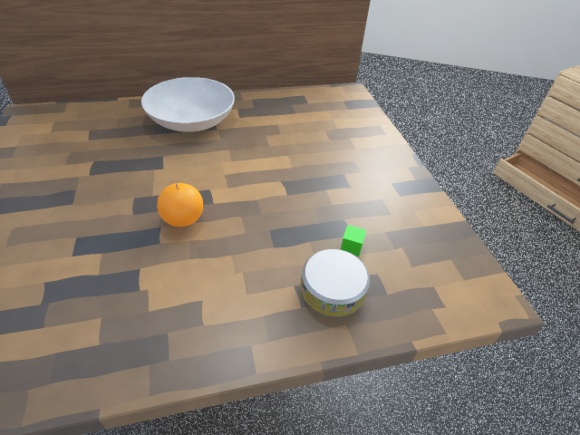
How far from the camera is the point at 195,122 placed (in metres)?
0.70

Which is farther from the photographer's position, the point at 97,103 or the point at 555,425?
the point at 555,425

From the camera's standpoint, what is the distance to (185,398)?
1.353ft

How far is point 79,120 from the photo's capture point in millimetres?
763

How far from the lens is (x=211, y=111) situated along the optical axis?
801mm

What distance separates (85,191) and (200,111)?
28.3 cm

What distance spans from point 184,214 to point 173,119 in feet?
1.01

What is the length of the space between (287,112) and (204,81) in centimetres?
18.1

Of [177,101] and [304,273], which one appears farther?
[177,101]

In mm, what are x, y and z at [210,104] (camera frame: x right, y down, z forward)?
(-161, -230, 811)

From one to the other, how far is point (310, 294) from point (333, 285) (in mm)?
31

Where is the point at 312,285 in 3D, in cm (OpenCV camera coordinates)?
(2.7, 8.1, 47.9)

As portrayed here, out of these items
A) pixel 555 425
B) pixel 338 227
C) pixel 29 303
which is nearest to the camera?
pixel 29 303

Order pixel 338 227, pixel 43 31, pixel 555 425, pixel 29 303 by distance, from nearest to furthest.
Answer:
pixel 29 303 → pixel 338 227 → pixel 43 31 → pixel 555 425

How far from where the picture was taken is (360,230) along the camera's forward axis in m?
0.56

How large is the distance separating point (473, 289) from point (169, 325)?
1.286ft

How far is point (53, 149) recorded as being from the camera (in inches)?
27.30

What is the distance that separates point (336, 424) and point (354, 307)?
2.107ft

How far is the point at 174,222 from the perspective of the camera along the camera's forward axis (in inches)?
21.75

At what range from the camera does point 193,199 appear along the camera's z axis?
0.55 metres

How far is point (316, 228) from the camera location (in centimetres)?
59.4

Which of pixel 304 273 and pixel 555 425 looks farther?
pixel 555 425

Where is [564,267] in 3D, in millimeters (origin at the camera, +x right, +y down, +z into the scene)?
(951, 175, 1382)
